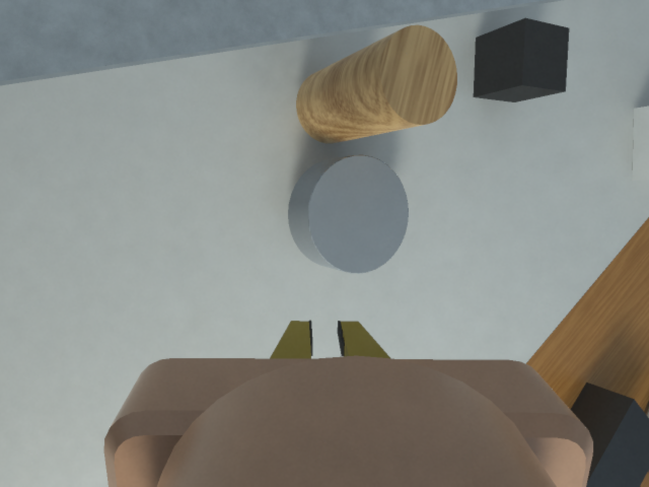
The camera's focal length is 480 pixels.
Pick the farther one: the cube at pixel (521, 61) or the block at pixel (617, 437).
the block
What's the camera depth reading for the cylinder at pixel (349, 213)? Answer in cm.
22.3 cm
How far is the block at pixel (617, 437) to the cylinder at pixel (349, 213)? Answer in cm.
24.1 cm
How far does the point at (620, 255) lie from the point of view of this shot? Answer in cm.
35.8 cm
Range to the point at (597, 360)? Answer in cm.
35.7 cm
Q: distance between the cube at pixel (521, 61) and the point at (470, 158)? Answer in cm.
5.6 cm
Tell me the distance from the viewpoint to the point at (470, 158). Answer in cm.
28.4 cm
